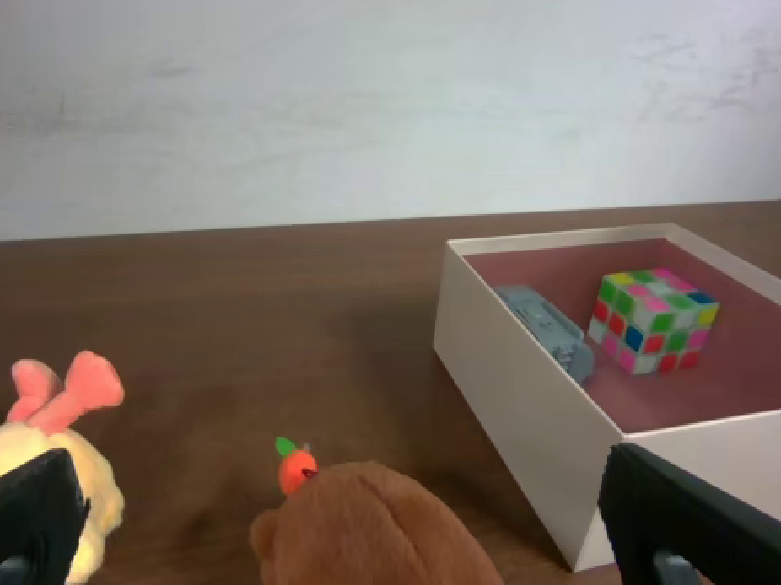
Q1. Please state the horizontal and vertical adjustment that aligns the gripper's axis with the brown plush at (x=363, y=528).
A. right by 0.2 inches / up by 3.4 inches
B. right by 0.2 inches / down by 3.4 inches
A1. B. right by 0.2 inches / down by 3.4 inches

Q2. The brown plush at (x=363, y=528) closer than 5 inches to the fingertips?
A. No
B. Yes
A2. B. Yes

